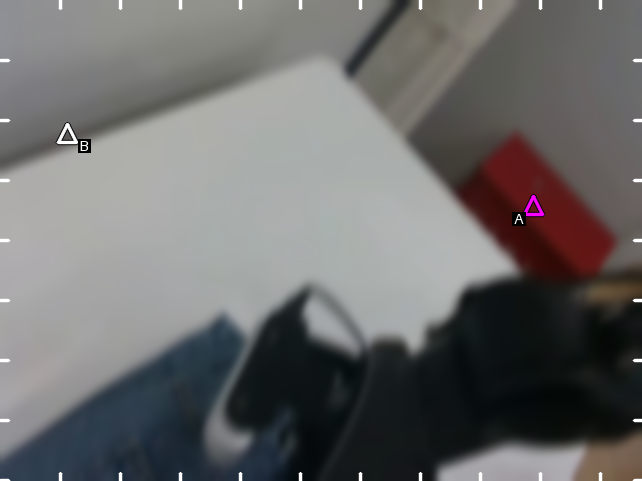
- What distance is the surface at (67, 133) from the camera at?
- 0.75 m.
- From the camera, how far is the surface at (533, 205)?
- 1.55 m.
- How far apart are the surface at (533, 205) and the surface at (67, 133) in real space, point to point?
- 1.16 m.
